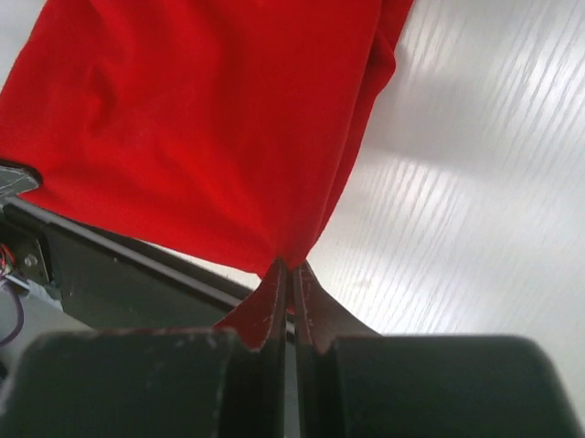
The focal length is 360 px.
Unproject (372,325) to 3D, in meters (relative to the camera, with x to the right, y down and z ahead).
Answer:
(0.061, 0.078, 0.271)

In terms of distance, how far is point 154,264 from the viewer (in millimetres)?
342

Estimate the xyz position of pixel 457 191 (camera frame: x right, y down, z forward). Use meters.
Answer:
(0.095, -0.018, 0.206)

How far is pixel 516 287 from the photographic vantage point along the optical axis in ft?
0.714

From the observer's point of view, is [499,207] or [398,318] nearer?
[499,207]

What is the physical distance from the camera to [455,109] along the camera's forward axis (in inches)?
7.35

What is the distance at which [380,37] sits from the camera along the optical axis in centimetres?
16.5

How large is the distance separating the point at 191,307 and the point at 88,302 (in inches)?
6.07

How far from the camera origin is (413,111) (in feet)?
0.638

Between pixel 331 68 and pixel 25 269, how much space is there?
17.25 inches

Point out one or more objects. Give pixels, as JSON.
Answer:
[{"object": "red cloth", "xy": [201, 137]}]

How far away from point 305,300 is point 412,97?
0.466 feet

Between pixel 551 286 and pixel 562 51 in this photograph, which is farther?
pixel 551 286

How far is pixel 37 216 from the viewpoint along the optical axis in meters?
0.389

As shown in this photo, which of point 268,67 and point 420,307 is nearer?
point 268,67

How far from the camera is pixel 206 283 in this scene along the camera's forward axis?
32.3cm

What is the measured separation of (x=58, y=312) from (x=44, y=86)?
1.170ft

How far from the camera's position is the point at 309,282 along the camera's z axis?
0.113 m
